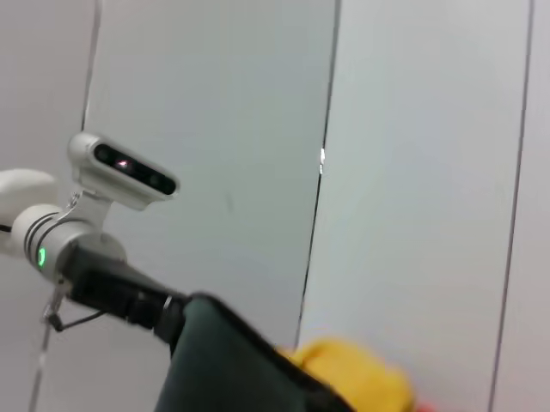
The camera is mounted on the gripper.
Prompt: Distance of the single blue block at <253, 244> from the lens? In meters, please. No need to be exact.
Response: I can't answer that: there isn't a single blue block in the photo.

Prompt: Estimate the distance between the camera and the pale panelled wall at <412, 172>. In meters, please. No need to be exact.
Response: That's 0.74 meters.

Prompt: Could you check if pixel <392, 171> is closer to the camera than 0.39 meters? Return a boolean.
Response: False

